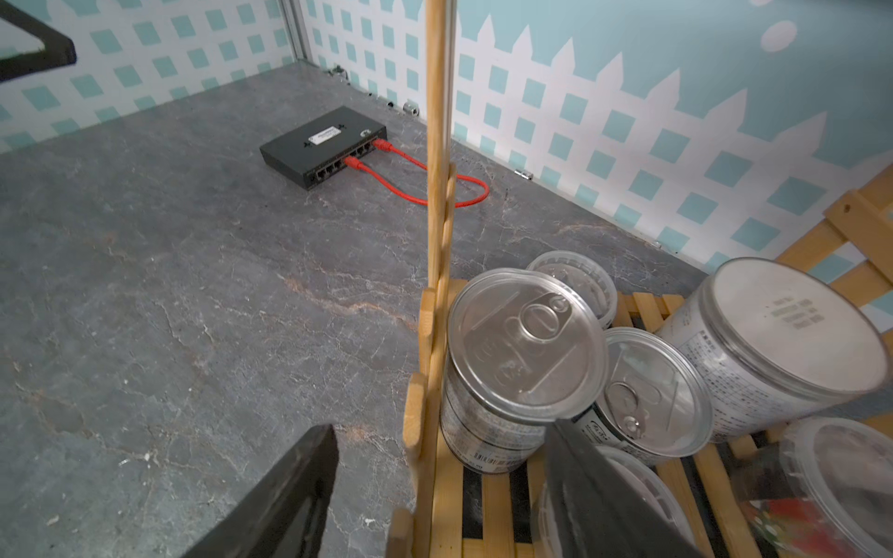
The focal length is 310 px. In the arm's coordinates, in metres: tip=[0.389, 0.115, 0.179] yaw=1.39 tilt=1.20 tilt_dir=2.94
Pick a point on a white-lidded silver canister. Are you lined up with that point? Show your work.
White-lidded silver canister: pixel (525, 370)
Spot straight below the gripper: (439, 463)
Offset right in the picture ~ 0.040 m
Offset up in the picture ~ 0.039 m
Picture right, in the arm's axes = (cos(yaw), sin(yaw)) = (cos(1.39), sin(1.39)) = (0.180, 0.984)
Picture up, in the arm's axes = (-sin(yaw), cos(yaw)) = (-0.984, 0.180)
Move = offset right * picture right + offset up * picture up = 0.040 * (0.180, 0.984) + 0.039 * (-0.984, 0.180) = (-0.031, 0.046) m
Goal = tip + move = (0.389, 0.115) + (-0.031, 0.046) = (0.358, 0.161) m
Distance to move = sqrt((-0.031)**2 + 0.046**2) = 0.055 m
Lined up (within 0.02 m)? 0.055 >= 0.02, so no
